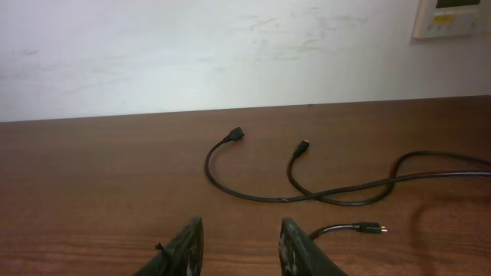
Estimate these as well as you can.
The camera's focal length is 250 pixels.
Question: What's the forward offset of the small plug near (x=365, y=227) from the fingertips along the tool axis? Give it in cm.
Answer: 15 centimeters

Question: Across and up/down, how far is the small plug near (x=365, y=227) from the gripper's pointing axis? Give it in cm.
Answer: right 14 centimeters and down 14 centimeters

